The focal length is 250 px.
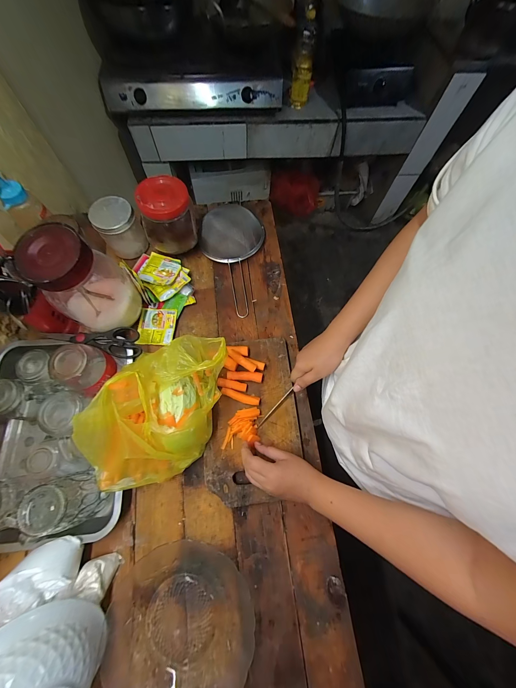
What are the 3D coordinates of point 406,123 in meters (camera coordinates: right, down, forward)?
(0.672, -1.002, 1.147)

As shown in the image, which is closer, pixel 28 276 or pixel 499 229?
pixel 499 229

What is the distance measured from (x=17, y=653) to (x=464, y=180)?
2.162 feet

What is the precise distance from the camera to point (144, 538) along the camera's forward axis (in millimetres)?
434

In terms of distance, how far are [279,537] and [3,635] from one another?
36.2 centimetres

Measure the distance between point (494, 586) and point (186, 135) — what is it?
1.482 m

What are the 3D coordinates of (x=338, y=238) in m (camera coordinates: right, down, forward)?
(0.526, -0.691, 1.649)

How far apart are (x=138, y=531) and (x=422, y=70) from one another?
188.9cm

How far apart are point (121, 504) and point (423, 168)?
1881 millimetres

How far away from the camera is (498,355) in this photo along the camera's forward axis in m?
0.159

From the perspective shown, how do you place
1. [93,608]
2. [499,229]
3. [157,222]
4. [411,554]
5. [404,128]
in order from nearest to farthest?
1. [499,229]
2. [411,554]
3. [93,608]
4. [157,222]
5. [404,128]

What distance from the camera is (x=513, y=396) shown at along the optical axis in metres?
0.152

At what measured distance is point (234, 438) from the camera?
18.63 inches

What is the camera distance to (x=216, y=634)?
1.275 feet

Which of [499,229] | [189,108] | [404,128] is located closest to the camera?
[499,229]

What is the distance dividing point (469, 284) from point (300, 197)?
1.582 meters

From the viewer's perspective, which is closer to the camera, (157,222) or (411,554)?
(411,554)

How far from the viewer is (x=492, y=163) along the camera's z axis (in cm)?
17.9

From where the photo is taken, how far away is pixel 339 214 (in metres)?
1.686

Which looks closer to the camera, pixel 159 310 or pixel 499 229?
pixel 499 229

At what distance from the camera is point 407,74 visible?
1109 millimetres

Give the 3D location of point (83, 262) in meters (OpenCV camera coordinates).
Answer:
(-0.278, -0.130, 0.403)

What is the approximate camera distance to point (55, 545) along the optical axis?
1.255ft
